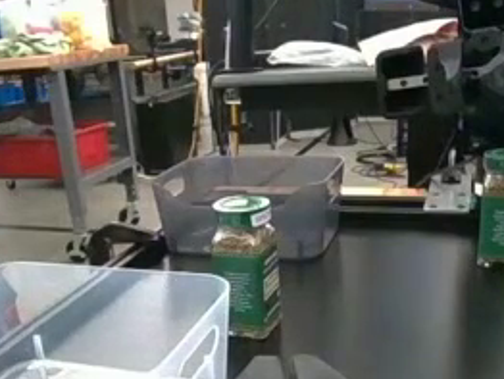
(1) What would you say the width of the green-lidded jar at (243, 245) is, in inches? Tell me briefly.
Solution: Just about 2.0 inches.
(2) How long does the green-lidded jar at (243, 245) measure from end to end, in inches? Tell me briefly.
Solution: Looks like 4.4 inches.
(3) When you look at this picture and think about how far things are from the camera, which would you say is nearer, the green-lidded jar at (243, 245) or the grey bin? Tell me briefly.
Solution: The green-lidded jar sits closer.
